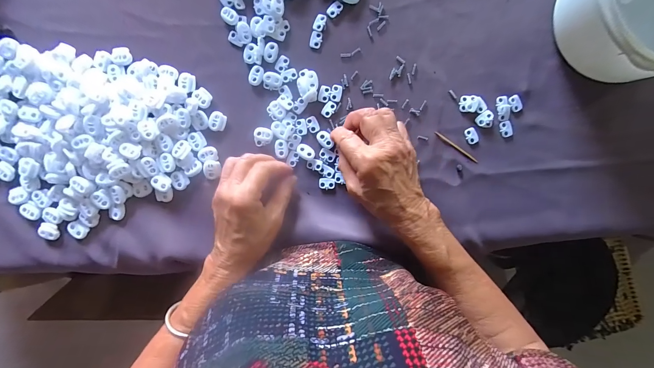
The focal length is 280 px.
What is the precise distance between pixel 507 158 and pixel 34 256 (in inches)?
22.61

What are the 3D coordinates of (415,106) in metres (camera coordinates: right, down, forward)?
(0.104, -0.091, 0.325)

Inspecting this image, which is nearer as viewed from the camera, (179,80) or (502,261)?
(179,80)

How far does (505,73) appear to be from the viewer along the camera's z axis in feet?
1.050

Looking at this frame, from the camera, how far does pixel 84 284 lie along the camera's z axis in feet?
2.133

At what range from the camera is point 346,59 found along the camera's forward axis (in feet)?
1.057

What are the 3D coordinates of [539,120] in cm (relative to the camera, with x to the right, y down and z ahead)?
(25.0, -7.5, 32.7)

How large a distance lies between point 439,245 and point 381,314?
0.106 metres

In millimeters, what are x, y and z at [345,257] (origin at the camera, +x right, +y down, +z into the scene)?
(20, 79, 299)

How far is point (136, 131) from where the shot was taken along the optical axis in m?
0.309

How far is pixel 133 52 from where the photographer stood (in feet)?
1.038

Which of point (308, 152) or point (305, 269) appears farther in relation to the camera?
point (308, 152)

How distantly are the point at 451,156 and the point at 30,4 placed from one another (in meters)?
0.513

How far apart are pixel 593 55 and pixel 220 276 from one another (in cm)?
42.2

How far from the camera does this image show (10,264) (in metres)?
0.336

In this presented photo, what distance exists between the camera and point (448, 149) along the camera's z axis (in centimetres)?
33.0

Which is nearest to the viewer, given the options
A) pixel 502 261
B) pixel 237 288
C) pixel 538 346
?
pixel 237 288

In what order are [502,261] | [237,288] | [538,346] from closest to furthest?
[237,288], [538,346], [502,261]

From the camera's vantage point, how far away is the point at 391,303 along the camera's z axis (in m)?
0.211

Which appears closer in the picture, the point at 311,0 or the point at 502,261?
the point at 311,0

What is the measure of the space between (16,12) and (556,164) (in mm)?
647

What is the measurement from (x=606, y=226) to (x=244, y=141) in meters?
0.441

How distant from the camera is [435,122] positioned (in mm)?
325
